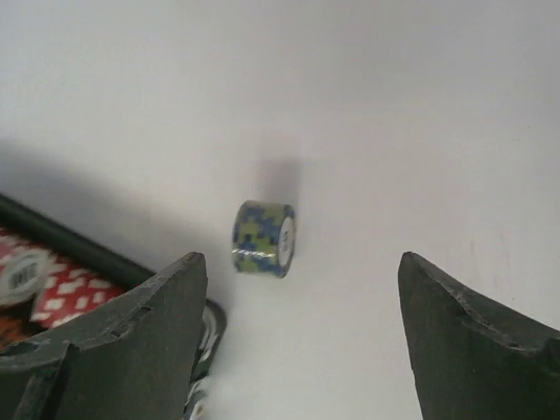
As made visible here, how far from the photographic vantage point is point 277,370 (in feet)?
0.843

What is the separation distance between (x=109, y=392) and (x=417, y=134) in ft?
0.695

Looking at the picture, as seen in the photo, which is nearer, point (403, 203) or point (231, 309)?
point (403, 203)

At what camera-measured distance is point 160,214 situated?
0.284m

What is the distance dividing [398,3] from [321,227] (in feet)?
0.447

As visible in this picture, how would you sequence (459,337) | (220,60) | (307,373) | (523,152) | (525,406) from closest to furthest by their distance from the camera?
(525,406) → (459,337) → (523,152) → (307,373) → (220,60)

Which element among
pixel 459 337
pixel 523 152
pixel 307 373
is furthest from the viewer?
pixel 307 373

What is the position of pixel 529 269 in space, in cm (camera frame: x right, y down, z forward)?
(13.0, 3.1, 22.6)

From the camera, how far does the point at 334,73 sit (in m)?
0.261

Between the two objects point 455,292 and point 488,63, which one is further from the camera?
point 488,63

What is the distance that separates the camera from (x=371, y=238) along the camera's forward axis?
0.249m

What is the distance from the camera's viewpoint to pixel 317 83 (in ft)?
0.866

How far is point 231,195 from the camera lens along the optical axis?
27.3 centimetres

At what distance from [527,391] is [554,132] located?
208mm

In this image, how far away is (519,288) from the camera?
226mm

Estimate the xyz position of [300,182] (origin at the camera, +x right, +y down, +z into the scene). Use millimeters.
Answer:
(12, -16, 262)

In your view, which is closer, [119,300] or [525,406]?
[525,406]

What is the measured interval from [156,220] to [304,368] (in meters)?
0.126

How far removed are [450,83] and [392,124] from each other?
0.039 metres

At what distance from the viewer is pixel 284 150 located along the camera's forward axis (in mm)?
266

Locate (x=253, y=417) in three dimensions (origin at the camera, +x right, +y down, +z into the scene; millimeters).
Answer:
(-15, 119, 258)

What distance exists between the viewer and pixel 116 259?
25.8 centimetres
